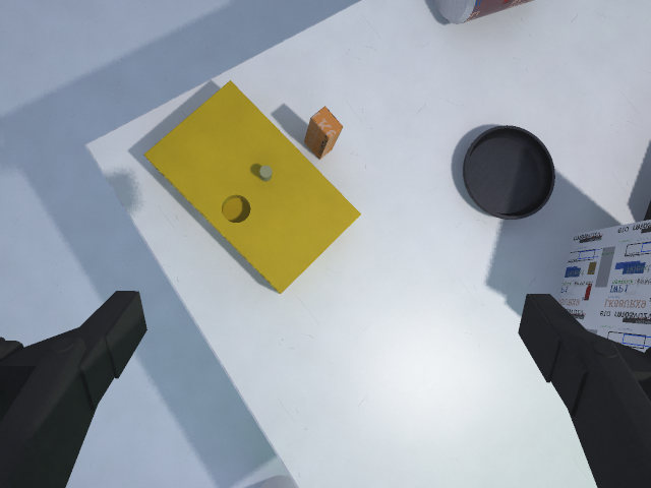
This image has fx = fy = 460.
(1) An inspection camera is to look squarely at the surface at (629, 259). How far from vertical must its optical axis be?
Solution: 90°
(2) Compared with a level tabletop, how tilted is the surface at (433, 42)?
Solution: 0°
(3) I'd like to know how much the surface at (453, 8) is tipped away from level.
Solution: 90°
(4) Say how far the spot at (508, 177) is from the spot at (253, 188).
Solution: 25 cm
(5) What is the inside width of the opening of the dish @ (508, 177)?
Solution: 8 cm
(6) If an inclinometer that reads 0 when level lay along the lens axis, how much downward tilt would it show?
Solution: 80°
